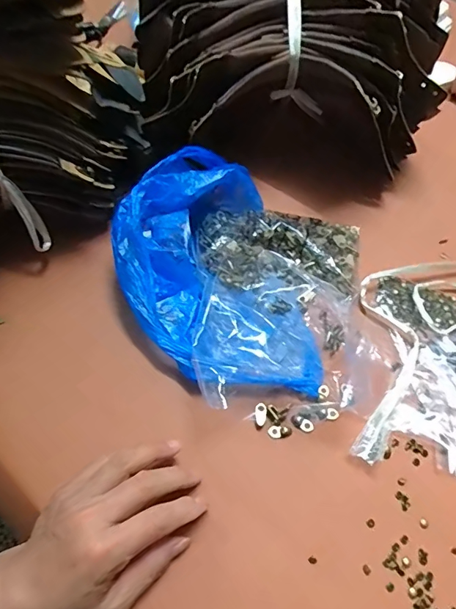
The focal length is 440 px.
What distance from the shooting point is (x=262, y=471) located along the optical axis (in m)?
0.332

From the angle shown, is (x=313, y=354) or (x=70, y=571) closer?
(x=70, y=571)

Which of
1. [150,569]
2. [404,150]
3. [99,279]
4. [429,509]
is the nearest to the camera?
[150,569]

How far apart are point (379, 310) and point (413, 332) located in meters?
0.035

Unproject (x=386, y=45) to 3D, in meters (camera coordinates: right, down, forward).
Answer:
(0.153, -0.250, 0.420)

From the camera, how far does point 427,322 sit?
41.0 cm

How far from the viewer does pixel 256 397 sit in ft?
1.163

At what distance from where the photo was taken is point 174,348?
362 millimetres

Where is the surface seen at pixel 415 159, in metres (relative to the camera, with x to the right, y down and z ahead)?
(0.259, -0.200, 0.601)

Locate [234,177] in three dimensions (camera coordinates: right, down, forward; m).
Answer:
(0.006, -0.128, 0.438)

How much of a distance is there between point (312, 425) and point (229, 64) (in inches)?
13.22

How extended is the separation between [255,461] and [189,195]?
0.248 m

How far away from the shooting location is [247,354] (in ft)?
1.240

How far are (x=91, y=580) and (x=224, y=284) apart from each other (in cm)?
25.8

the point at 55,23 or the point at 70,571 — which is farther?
the point at 55,23

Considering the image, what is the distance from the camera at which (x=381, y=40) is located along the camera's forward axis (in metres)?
0.419

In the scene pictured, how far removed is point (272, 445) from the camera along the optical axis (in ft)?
1.126

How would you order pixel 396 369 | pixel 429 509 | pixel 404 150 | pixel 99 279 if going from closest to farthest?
pixel 429 509 < pixel 396 369 < pixel 99 279 < pixel 404 150

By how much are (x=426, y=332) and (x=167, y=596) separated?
30.1 centimetres

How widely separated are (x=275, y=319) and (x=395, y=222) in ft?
1.114

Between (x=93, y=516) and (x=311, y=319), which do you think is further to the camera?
(x=311, y=319)

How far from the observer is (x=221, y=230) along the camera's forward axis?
1.480ft

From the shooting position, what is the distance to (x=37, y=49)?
0.363 m
